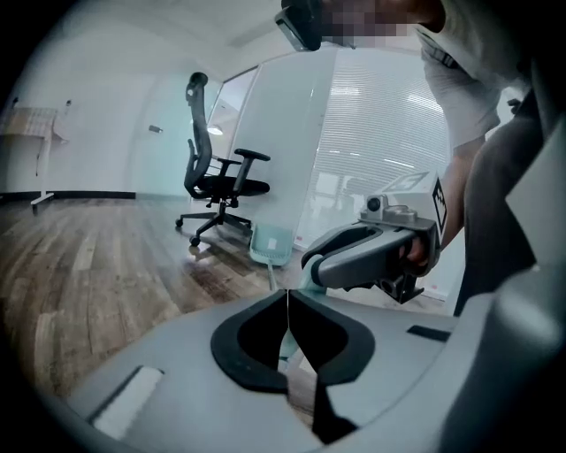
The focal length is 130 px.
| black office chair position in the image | (217, 185) |
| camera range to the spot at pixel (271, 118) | 1.217 m |
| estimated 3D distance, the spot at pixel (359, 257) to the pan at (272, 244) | 0.702 m |
